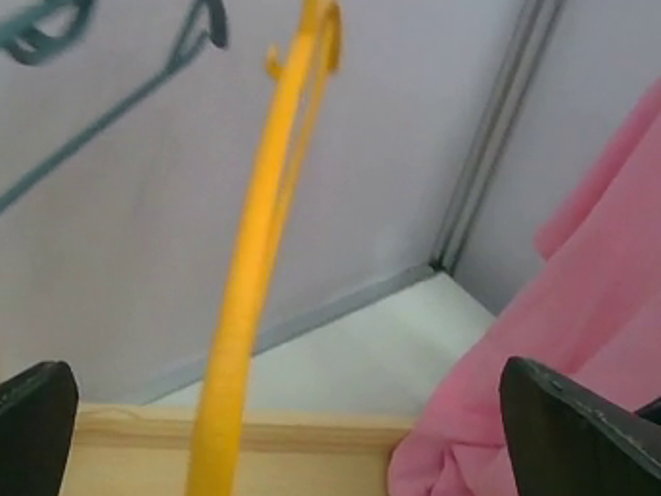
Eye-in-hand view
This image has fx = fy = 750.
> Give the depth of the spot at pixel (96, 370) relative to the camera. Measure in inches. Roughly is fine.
I'd estimate 29 inches.
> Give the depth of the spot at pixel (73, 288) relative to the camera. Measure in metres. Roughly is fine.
It's 0.65 metres away.
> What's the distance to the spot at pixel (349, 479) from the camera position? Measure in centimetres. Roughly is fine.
The depth is 74 centimetres.
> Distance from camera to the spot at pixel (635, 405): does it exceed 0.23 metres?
Yes
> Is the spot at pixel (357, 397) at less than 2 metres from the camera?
Yes
